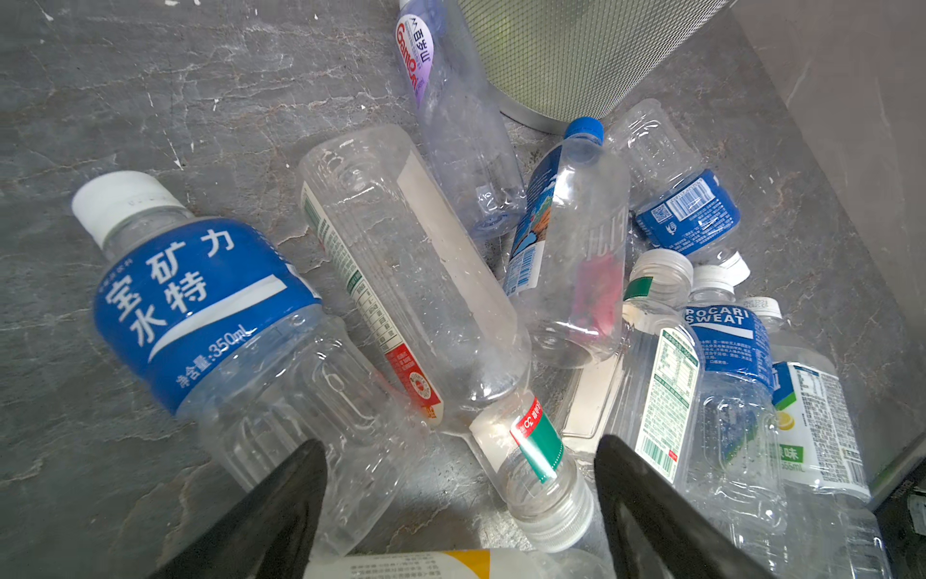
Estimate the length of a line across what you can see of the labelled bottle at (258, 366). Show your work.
True size: about 15.9 cm
Endpoints: (84, 185), (389, 503)
Size in the image = sqrt((389 - 84)^2 + (503 - 185)^2) = 441 px
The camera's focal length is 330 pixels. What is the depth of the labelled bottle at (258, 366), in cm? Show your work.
Distance from the camera = focal length * true size / size in the image = 330 * 15.9 / 441 = 11.9 cm
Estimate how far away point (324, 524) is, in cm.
10.8
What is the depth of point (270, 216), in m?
0.188
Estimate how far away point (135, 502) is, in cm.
13.3
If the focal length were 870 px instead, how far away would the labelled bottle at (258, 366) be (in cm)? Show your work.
Distance from the camera = focal length * true size / size in the image = 870 * 15.9 / 441 = 31.4 cm
